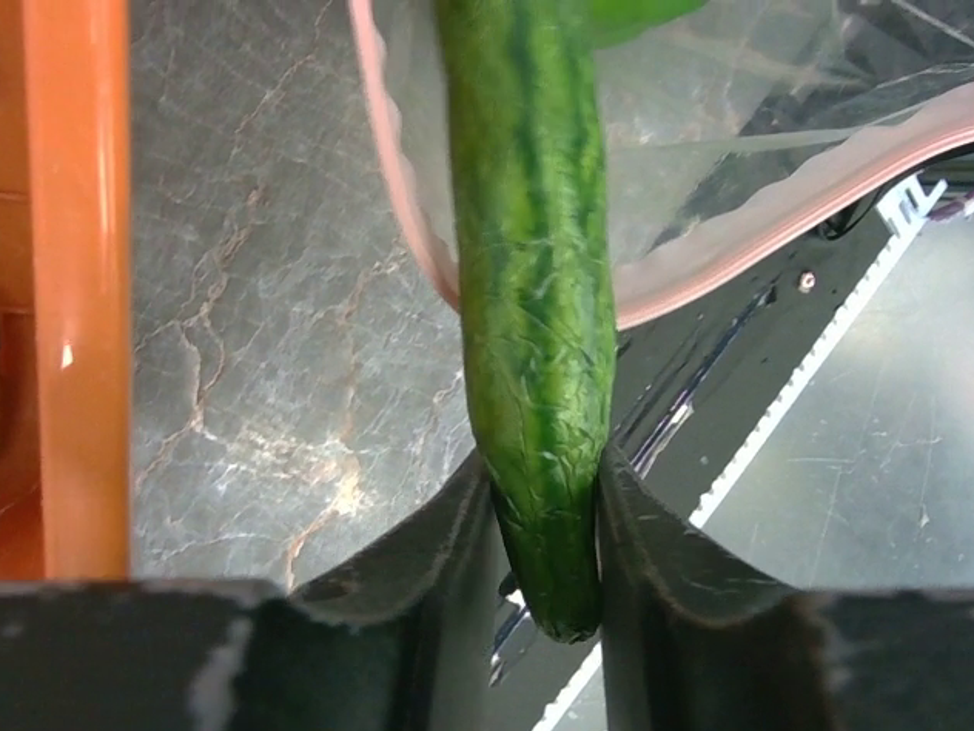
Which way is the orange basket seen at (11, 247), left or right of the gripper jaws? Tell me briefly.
For the orange basket, it's left.

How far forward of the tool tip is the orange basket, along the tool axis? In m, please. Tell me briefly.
Approximately 0.067 m.

